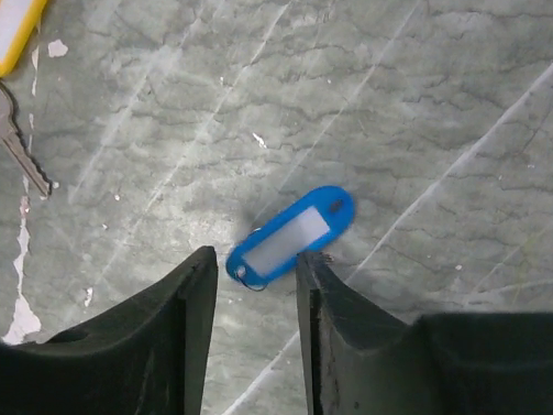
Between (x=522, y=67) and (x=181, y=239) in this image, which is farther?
(x=181, y=239)

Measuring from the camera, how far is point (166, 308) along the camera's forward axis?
0.092 m

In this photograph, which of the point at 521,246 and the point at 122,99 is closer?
the point at 521,246

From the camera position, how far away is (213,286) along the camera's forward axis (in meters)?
0.123

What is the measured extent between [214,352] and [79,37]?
0.438 ft

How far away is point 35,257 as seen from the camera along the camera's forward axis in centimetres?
19.0

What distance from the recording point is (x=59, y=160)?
0.174 meters

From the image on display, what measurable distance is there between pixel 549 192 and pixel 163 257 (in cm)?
13.8

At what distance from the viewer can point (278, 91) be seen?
14.6 cm

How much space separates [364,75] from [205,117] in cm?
5.7

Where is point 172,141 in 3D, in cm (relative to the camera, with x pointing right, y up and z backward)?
(-3.9, 2.4, -16.0)

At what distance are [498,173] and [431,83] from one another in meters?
0.035

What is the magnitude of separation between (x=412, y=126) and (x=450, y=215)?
0.032 m

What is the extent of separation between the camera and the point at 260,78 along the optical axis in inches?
5.75

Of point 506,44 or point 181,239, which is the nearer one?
point 506,44

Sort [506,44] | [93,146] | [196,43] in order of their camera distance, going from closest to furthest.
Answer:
[506,44] → [196,43] → [93,146]

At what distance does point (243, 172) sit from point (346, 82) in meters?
0.047

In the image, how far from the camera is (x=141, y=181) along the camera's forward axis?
16.7 cm

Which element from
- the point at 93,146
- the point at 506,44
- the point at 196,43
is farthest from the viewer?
the point at 93,146

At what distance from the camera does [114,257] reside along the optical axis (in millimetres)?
179

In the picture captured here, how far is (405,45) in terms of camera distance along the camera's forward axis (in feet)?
0.435

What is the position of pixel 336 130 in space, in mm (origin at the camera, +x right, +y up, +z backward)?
(20, 26, -144)

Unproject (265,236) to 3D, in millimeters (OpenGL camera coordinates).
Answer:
(-4, -10, -155)
